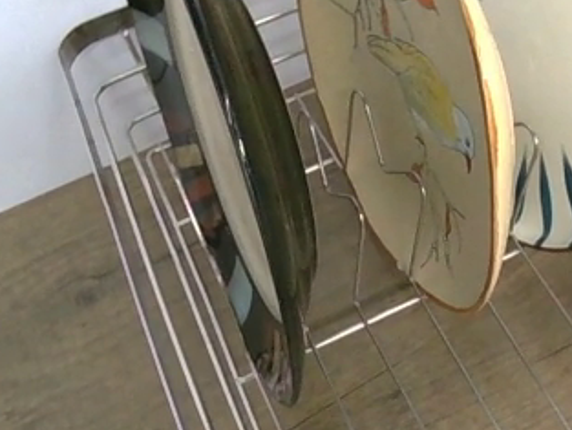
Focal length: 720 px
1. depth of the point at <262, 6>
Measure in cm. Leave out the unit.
45.5
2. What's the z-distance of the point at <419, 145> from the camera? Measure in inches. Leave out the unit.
13.3
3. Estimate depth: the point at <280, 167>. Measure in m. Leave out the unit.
0.233
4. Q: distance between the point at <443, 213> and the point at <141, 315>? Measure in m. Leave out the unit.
0.181
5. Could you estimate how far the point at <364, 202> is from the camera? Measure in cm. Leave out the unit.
40.8
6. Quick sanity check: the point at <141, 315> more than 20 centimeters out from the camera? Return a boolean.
True
